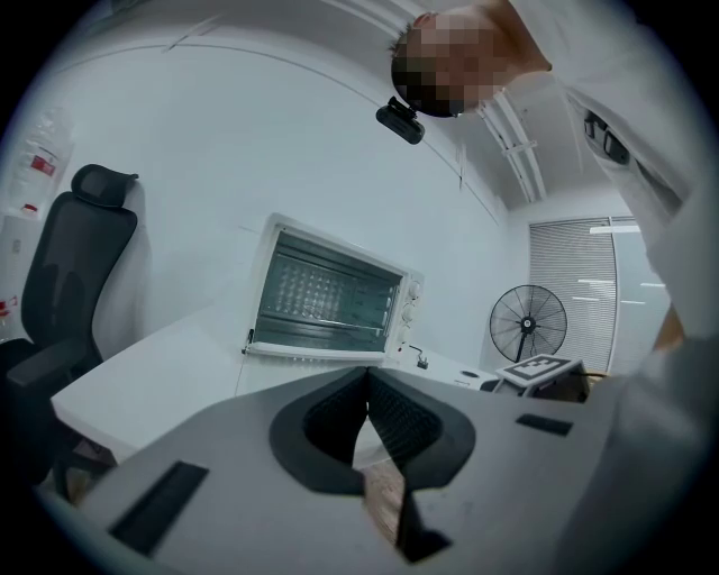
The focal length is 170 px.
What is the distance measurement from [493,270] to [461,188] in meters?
0.936

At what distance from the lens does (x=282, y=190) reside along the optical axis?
59.6 centimetres

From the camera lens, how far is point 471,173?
1.292 m

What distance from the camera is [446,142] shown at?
1102mm

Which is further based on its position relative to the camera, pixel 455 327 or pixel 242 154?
pixel 455 327

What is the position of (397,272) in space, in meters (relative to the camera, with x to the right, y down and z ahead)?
(0.091, -0.036, 0.423)

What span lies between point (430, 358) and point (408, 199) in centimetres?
84.5

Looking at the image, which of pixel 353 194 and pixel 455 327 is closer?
pixel 353 194

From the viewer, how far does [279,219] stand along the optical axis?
0.269 m

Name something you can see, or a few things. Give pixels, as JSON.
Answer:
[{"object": "black pedestal fan", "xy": [528, 322]}]

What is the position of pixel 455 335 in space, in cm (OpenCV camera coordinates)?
(74.4, 38.7, 121.0)

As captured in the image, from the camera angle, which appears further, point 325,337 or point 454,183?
point 454,183

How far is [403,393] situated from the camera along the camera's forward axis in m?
0.072

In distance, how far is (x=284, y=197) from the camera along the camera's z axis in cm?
60.5

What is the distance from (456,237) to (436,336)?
2.447 feet

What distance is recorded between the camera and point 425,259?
0.993m

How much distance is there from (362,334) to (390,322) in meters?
0.080

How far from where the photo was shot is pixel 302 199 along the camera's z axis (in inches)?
25.16
